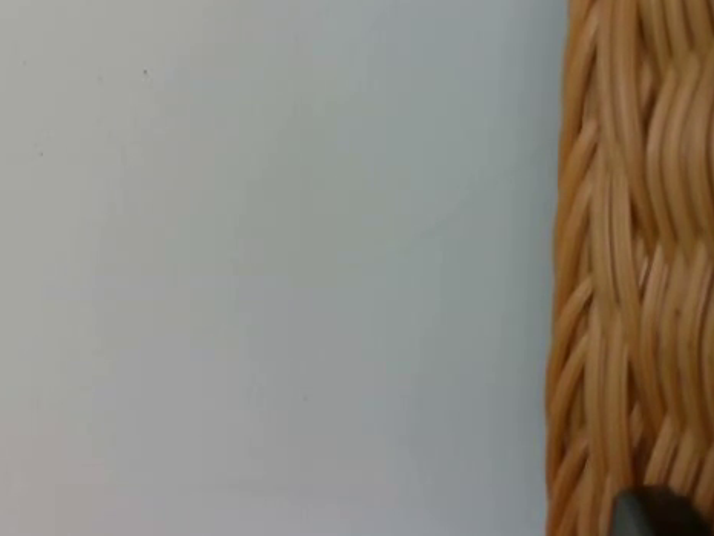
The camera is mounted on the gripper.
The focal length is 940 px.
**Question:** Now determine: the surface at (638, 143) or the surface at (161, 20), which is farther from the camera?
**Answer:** the surface at (161, 20)

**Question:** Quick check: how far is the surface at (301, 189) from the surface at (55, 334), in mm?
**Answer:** about 76 millimeters

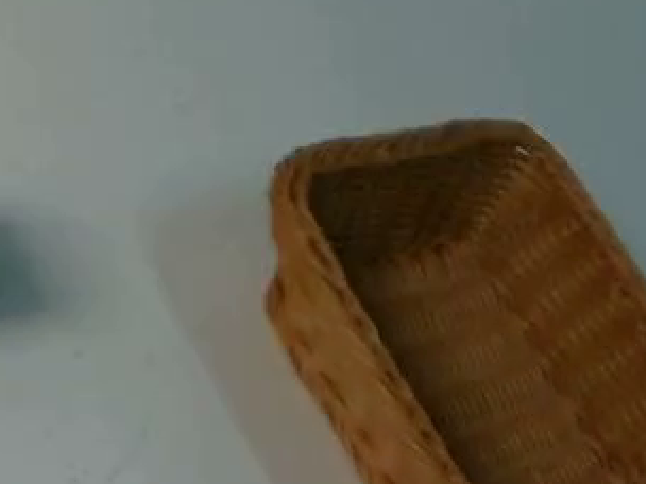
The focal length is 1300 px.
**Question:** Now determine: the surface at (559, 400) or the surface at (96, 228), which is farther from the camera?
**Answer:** the surface at (559, 400)

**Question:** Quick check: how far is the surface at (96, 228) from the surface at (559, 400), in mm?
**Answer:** about 243 millimeters

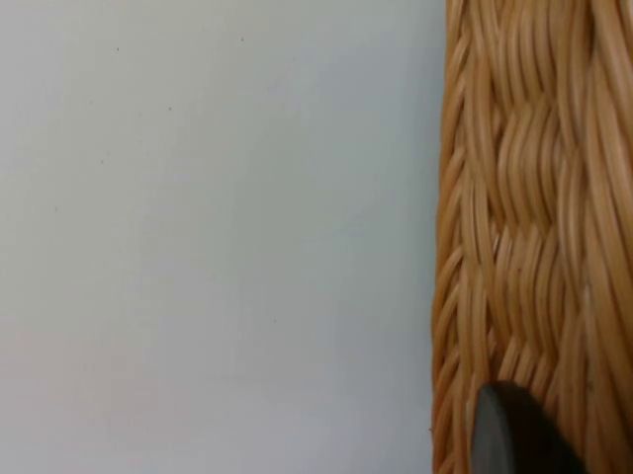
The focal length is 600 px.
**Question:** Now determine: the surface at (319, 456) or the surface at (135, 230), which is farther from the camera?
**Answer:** the surface at (319, 456)

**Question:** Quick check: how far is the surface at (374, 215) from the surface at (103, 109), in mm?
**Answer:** about 128 millimeters

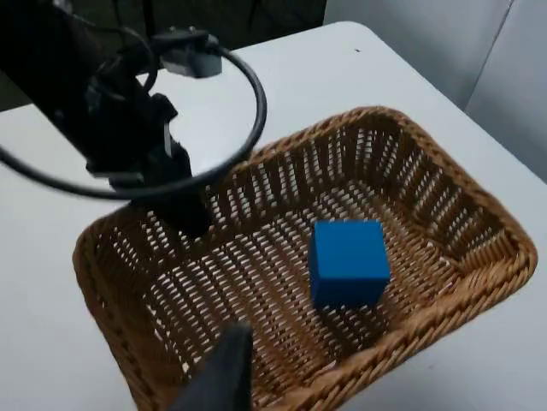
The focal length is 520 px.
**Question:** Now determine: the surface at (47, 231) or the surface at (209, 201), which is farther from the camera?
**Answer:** the surface at (47, 231)

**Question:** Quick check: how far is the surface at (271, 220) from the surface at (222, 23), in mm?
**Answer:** about 1790 millimeters

